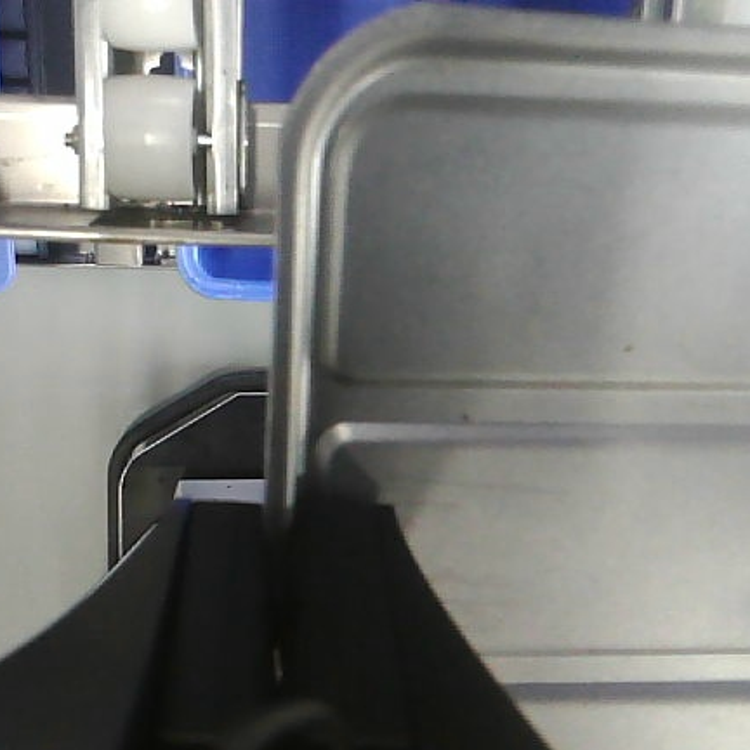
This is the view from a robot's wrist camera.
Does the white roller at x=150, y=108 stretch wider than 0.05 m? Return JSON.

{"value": false}

